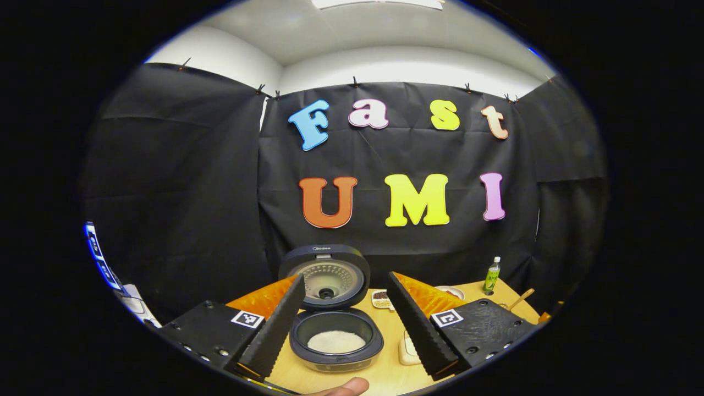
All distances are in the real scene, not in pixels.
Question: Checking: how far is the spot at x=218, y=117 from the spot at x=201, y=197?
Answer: The distance of the spot at x=218, y=117 from the spot at x=201, y=197 is about 19.1 in.

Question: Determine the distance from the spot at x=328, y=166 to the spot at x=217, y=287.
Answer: The straight-line distance between the spot at x=328, y=166 and the spot at x=217, y=287 is 38.8 in.

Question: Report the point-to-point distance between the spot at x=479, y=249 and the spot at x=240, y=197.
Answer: Taking depth into account, the spot at x=479, y=249 and the spot at x=240, y=197 are 53.7 in apart.

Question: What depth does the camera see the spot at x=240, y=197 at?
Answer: The camera is separated from the spot at x=240, y=197 by 31.6 in.

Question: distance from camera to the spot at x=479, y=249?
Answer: Along the camera's viewing axis, the spot at x=479, y=249 is 30.3 in out.

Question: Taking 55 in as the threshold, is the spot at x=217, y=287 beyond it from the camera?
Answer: No

